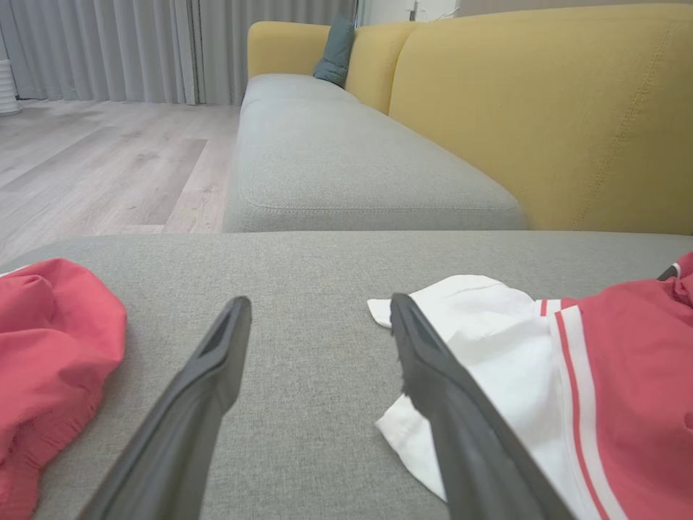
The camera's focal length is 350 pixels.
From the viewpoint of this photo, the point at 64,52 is 286 cm away.
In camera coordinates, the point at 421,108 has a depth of 124 cm.
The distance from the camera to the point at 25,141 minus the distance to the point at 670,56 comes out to 132 cm.
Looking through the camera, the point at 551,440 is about 19 cm away.
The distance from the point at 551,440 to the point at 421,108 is 122 cm.
